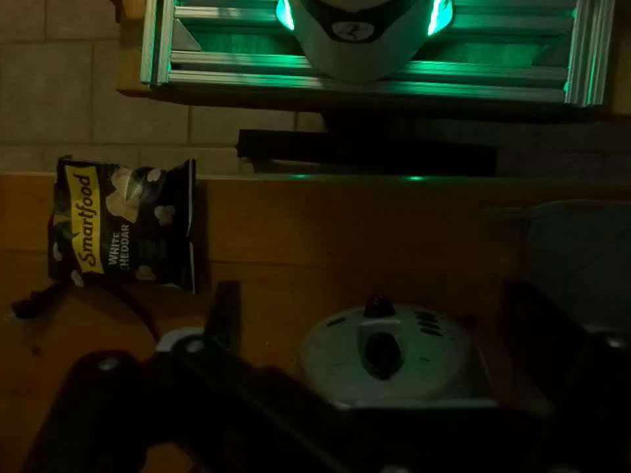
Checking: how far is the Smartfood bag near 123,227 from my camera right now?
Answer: approx. 0.424m
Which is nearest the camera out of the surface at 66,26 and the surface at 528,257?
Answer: the surface at 528,257
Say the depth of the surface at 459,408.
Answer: approx. 0.099m
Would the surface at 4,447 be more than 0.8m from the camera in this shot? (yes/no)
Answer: no
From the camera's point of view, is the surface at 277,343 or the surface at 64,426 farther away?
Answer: the surface at 277,343
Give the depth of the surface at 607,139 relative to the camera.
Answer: approx. 1.228m
